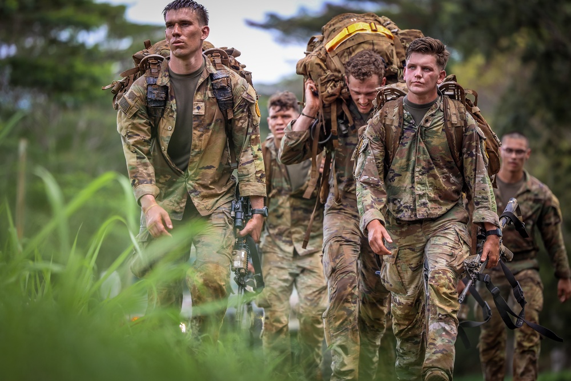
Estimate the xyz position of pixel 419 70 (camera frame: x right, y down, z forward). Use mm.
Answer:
(1022, -911, 11812)

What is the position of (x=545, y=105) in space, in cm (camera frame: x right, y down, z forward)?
(677, -220, 4053)

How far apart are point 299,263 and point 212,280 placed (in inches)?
239

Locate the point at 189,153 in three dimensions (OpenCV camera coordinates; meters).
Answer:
(-0.77, -0.30, 12.45)

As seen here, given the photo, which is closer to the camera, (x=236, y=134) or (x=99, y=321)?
(x=99, y=321)

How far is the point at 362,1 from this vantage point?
48312 millimetres

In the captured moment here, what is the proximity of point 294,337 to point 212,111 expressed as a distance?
31.6 feet

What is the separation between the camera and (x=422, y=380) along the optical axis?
10703 millimetres

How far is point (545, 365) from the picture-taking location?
199 ft

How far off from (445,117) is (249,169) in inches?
67.9

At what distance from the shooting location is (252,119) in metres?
12.6

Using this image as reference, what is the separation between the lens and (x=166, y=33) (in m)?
12.2

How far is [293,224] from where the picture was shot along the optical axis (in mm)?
17734

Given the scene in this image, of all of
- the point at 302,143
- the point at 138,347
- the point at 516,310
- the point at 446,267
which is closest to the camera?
the point at 138,347

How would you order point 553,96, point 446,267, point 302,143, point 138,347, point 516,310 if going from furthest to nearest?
point 553,96
point 516,310
point 302,143
point 446,267
point 138,347

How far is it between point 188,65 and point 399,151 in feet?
5.94

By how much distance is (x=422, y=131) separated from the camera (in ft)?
39.0

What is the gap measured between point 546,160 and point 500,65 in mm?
15482

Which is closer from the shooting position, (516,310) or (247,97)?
(247,97)

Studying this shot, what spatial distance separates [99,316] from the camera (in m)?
7.33

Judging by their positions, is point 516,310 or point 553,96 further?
point 553,96

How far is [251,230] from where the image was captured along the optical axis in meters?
12.5

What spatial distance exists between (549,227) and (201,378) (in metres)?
12.7
